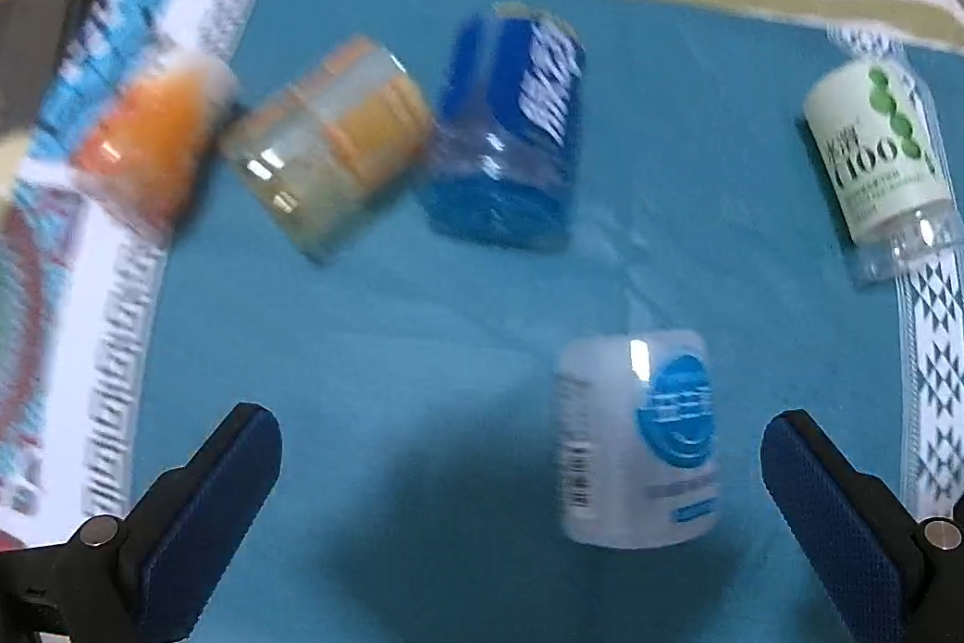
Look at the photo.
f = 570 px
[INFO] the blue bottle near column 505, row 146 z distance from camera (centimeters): 21.2
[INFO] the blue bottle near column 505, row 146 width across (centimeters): 5.7
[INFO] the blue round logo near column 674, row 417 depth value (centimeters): 18.2
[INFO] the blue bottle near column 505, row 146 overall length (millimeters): 105
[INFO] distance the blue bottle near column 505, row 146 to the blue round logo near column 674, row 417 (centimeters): 11.5
